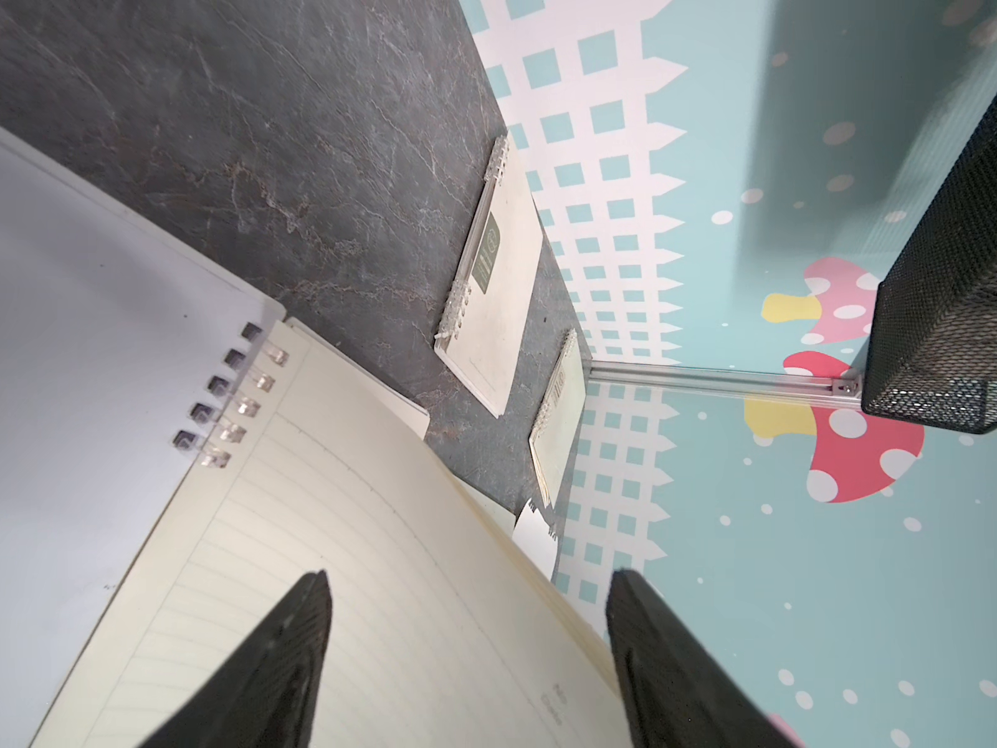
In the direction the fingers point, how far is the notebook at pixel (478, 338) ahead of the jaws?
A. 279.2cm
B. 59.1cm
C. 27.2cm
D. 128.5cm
C. 27.2cm
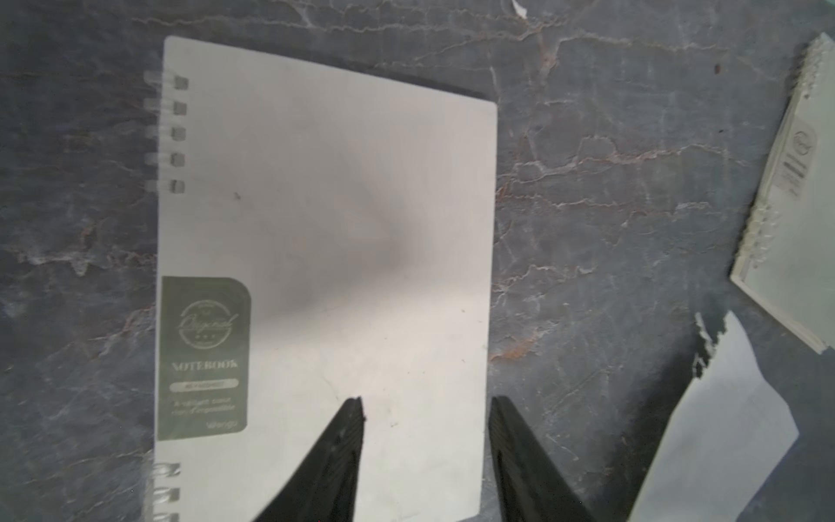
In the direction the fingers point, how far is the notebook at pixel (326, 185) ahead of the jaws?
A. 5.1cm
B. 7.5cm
B. 7.5cm
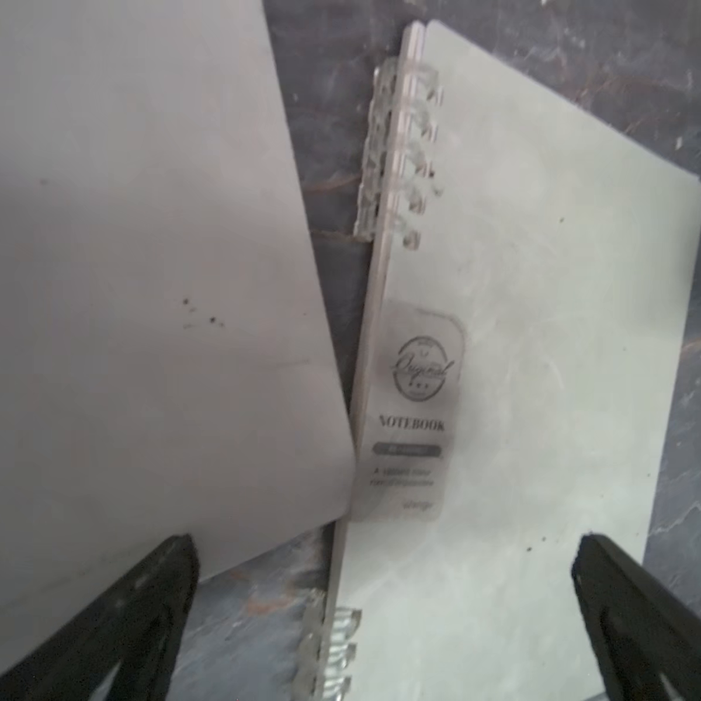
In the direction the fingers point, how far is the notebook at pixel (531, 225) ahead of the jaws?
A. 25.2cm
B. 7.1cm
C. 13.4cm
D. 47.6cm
B. 7.1cm
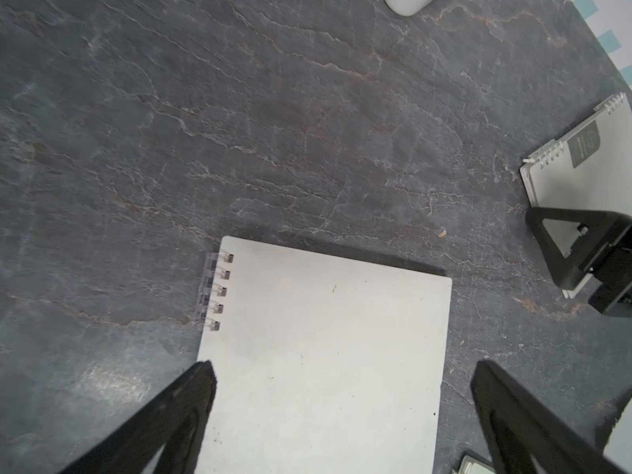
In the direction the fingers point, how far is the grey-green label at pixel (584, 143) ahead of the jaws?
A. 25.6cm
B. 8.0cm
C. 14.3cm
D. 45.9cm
A. 25.6cm
